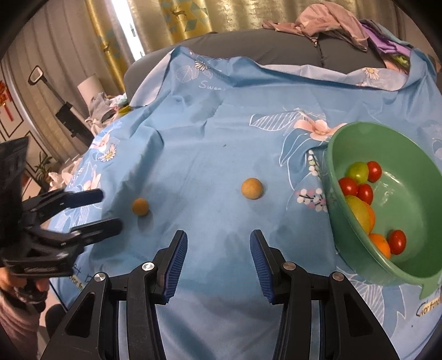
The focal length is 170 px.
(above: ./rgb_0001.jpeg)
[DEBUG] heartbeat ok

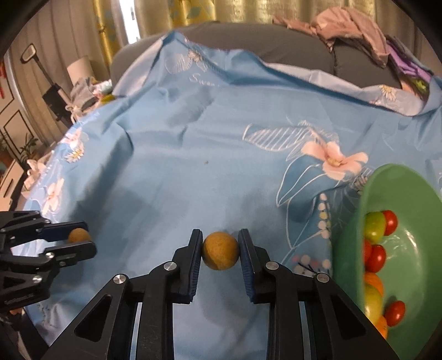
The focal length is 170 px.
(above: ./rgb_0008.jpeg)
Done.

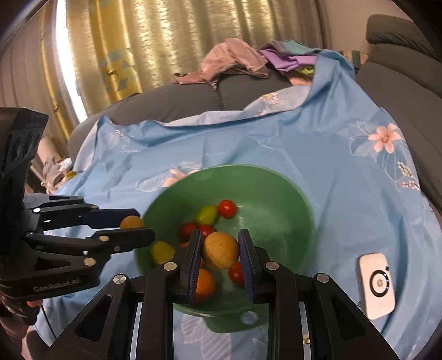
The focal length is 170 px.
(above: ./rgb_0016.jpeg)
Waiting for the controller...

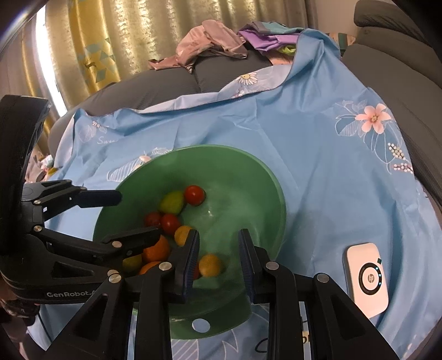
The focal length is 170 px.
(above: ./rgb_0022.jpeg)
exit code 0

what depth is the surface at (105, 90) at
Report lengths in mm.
481
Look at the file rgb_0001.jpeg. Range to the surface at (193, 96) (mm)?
454
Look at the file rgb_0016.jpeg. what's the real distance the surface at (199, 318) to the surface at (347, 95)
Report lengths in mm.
702
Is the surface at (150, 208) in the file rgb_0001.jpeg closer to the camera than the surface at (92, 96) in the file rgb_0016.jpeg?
Yes.
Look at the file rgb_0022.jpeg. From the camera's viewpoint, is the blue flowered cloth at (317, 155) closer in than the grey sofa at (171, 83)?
Yes.
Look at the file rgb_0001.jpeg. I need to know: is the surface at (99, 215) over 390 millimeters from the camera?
No.
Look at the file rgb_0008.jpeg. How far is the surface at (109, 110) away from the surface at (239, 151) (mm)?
417
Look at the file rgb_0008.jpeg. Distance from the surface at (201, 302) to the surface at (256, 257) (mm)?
77
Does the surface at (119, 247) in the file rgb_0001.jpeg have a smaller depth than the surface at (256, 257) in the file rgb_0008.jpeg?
No.
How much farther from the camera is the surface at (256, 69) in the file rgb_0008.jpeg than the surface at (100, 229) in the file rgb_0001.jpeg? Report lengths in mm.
231
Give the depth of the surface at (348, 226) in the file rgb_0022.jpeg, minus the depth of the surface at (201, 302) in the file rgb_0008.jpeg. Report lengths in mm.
63
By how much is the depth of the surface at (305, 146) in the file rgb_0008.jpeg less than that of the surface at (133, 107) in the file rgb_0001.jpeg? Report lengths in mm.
393
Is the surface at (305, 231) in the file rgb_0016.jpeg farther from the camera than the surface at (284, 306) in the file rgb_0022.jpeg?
Yes.
